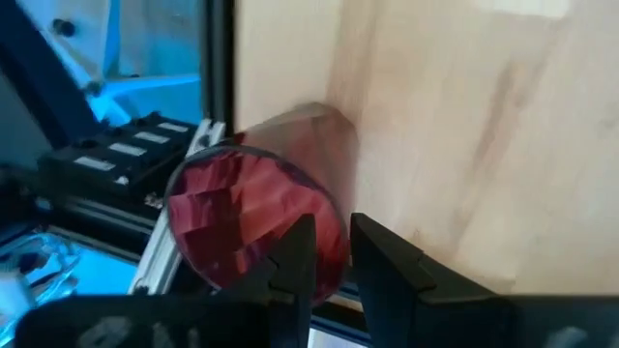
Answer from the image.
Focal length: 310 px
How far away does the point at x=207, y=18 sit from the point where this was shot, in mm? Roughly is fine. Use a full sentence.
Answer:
From the look of it, the point at x=207, y=18 is 215 mm from the camera.
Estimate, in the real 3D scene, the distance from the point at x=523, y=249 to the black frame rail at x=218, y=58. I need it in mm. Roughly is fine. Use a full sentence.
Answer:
The direct distance between the point at x=523, y=249 and the black frame rail at x=218, y=58 works out to 262 mm.
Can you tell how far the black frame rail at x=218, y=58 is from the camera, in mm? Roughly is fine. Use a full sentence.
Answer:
The estimated depth of the black frame rail at x=218, y=58 from the camera is 227 mm.
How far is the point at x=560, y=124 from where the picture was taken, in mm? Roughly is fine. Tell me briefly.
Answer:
The point at x=560, y=124 sits 185 mm from the camera.
